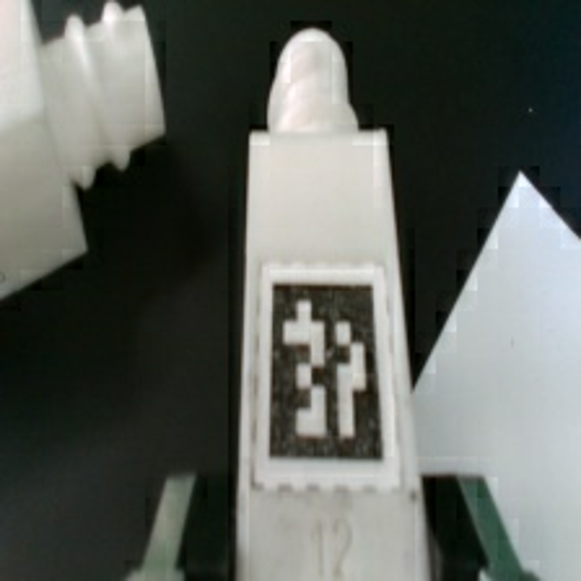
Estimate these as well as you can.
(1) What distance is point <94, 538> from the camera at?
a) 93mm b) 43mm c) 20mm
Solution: a
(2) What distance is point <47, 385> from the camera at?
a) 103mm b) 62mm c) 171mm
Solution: a
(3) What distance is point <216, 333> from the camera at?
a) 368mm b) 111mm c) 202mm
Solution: b
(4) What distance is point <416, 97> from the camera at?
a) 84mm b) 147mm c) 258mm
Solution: b
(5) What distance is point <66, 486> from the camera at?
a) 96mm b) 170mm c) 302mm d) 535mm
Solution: a
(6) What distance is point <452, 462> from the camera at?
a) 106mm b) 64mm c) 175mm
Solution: a
